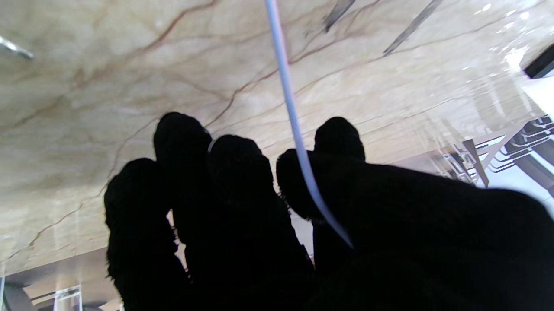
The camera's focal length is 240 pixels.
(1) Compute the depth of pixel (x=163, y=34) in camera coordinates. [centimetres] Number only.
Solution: 8.9
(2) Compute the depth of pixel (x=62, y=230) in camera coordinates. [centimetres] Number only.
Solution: 22.4
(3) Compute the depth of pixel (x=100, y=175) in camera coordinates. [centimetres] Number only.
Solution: 16.1
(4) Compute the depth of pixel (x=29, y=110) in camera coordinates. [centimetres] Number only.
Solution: 9.8
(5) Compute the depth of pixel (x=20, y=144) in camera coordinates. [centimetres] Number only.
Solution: 11.3
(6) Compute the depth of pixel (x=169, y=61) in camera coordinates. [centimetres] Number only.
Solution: 10.0
